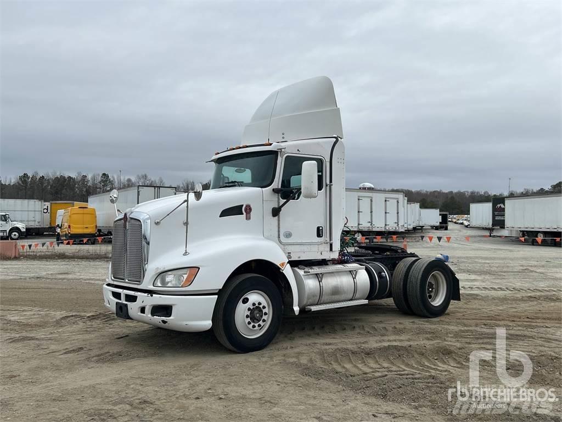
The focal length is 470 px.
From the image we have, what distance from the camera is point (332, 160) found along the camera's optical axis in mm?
8031

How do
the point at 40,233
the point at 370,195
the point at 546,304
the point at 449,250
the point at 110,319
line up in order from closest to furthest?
the point at 110,319 < the point at 546,304 < the point at 449,250 < the point at 370,195 < the point at 40,233

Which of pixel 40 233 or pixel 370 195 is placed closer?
pixel 370 195

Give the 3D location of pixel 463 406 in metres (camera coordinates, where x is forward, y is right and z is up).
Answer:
(4.60, 1.79, -1.92)

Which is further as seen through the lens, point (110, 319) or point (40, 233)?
point (40, 233)

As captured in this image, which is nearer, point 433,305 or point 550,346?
point 550,346

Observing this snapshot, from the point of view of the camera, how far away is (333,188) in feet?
26.4

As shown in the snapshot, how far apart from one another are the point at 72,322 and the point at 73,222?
26.2 metres

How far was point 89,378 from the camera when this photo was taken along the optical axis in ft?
17.8

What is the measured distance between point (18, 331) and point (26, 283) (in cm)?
664

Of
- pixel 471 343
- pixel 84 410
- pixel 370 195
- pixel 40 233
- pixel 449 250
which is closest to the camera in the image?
pixel 84 410

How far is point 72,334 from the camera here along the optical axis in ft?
24.6

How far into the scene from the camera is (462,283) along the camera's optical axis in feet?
45.6

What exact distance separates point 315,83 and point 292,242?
2918 mm

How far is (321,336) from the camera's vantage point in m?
7.39

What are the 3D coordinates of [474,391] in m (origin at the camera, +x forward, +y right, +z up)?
(4.98, 2.05, -1.91)

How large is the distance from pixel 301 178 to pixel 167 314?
2922 mm

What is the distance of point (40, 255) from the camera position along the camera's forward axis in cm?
2305

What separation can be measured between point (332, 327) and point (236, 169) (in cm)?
314

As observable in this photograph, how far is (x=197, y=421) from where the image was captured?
426 centimetres

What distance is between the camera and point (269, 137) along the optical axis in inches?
329

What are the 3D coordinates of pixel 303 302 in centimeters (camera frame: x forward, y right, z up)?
(721, 35, -140)

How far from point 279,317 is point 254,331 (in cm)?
45
